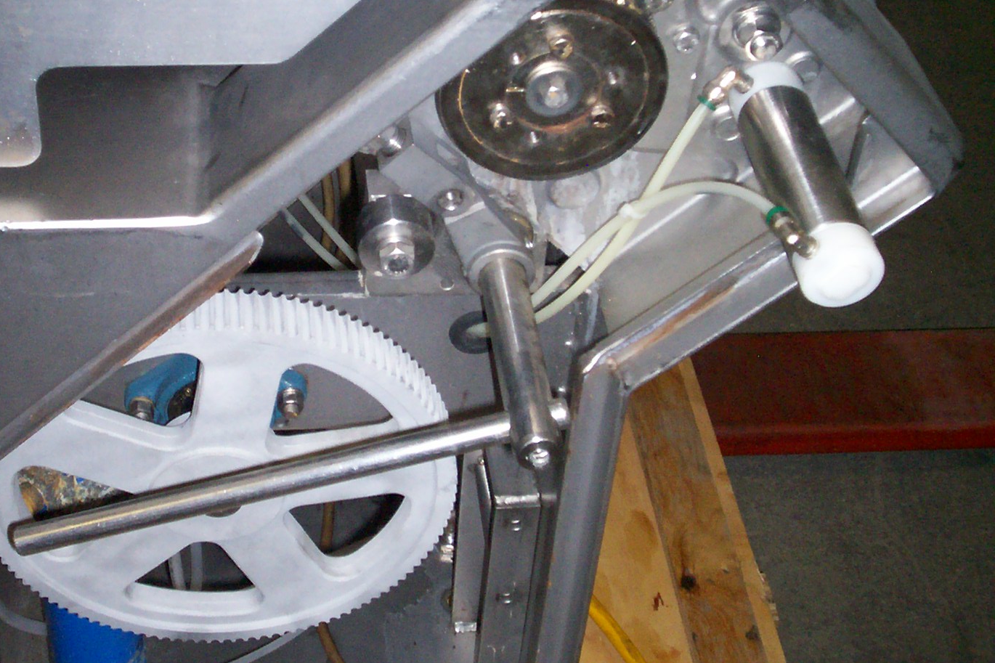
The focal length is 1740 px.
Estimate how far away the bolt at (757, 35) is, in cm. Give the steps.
Edges: (760, 2), (760, 61)
True span ≈ 2.9 cm
Span in the image = 61 - 2 = 59 px
Distance from the camera = focal length · true span / span in the image = 1740 · 2.9 / 59 = 85.5 cm
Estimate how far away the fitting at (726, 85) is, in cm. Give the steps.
Edges: (699, 102), (745, 73)
True span ≈ 2.7 cm
Span in the image = √((745 - 699)² + (102 - 73)²) = 54 px
Distance from the camera = focal length · true span / span in the image = 1740 · 2.7 / 54 = 87.0 cm
